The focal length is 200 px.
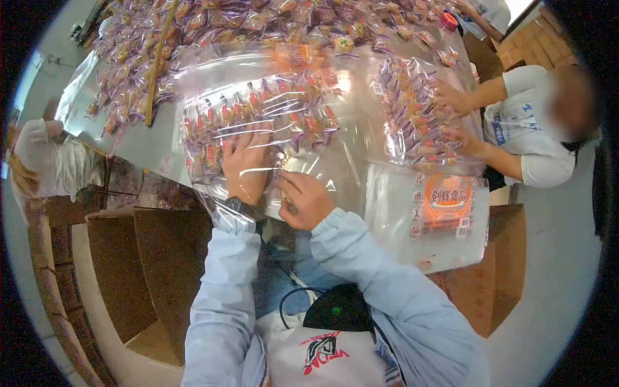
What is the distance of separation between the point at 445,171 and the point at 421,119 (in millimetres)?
141

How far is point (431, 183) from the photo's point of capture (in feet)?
1.337

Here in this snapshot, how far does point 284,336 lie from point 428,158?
0.496 metres

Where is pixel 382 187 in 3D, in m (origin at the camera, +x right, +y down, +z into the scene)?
(0.170, -0.009, 0.415)

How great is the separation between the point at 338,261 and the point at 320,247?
0.046 m

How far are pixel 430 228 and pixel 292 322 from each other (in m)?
0.393

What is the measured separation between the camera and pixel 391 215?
0.412 meters

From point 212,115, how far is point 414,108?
0.476 metres

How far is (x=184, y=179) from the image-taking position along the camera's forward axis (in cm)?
41.5

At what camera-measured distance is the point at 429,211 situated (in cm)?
41.2

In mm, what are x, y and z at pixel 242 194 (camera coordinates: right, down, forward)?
(-109, 5, 332)

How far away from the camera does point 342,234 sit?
1.193 ft

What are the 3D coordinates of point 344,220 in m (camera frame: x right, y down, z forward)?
(0.075, 0.057, 0.377)

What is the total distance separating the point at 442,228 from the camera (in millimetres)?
414

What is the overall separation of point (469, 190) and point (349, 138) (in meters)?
0.375

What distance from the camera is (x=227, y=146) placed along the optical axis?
1.164 ft

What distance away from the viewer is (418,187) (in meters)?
0.408

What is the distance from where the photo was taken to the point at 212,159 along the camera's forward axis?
36.8cm
